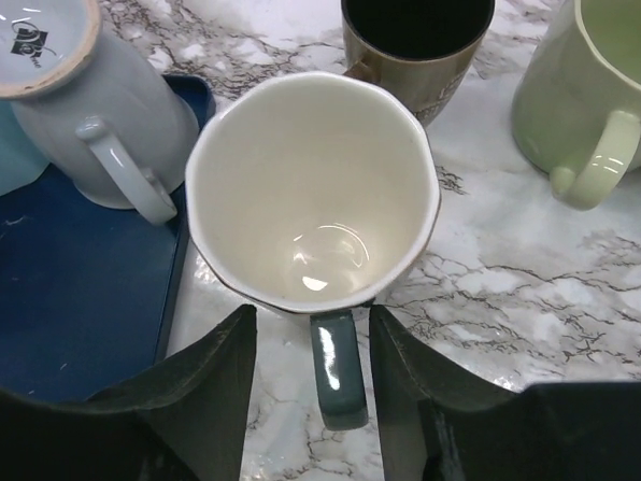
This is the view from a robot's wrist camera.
Q1. If a curtain were drawn across the photo starting from the right edge, would the light blue mug at (12, 161) be hidden before the centre is?
A1. No.

Q2. In standard image coordinates, is the x value of the tray at (82, 279) less than half the image width?
A2. Yes.

